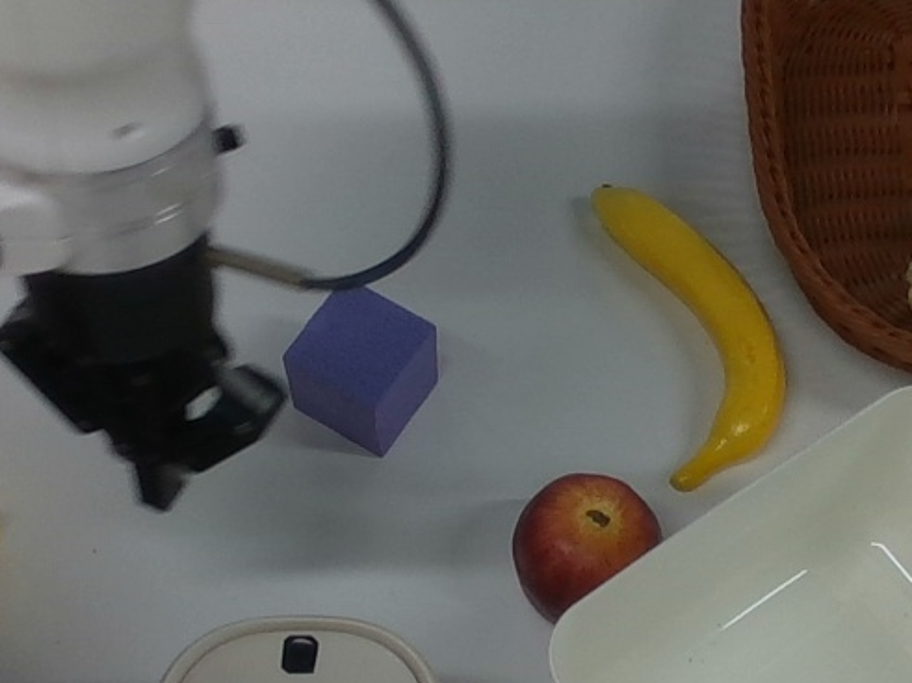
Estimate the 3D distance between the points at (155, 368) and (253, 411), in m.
0.042
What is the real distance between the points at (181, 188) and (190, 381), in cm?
10.4
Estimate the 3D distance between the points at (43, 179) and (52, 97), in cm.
3.4
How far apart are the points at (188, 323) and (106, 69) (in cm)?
13.5
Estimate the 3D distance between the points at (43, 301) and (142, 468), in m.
0.126
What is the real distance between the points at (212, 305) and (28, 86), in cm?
14.7
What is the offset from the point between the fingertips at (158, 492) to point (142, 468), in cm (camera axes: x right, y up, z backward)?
-0.1, 1.1, 3.4
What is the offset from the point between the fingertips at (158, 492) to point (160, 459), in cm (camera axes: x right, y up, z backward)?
1.0, 1.5, 4.7
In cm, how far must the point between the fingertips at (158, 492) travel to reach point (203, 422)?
6.1
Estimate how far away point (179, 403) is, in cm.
66.9
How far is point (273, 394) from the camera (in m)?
0.674
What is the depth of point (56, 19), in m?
0.493
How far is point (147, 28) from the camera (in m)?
0.513
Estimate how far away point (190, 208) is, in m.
0.581
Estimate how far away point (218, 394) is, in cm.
66.5
